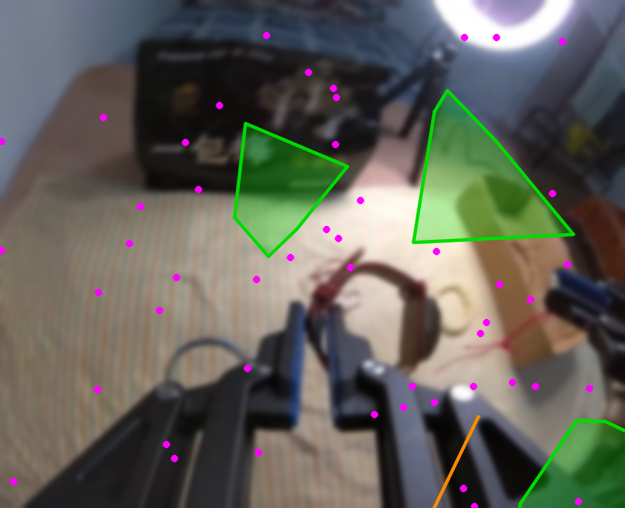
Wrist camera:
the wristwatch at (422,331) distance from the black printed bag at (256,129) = 21.6 centimetres
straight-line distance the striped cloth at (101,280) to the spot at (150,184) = 11.2 centimetres
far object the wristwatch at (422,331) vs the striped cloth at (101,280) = the striped cloth
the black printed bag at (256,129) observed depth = 24.1 centimetres
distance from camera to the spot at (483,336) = 27.7 centimetres
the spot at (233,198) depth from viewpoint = 27.6 centimetres
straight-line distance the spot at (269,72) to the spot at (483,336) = 34.5 centimetres
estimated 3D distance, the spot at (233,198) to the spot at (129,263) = 12.0 centimetres
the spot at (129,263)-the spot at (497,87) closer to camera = the spot at (129,263)
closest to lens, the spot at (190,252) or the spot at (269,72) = the spot at (269,72)
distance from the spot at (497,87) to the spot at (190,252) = 220.7 centimetres
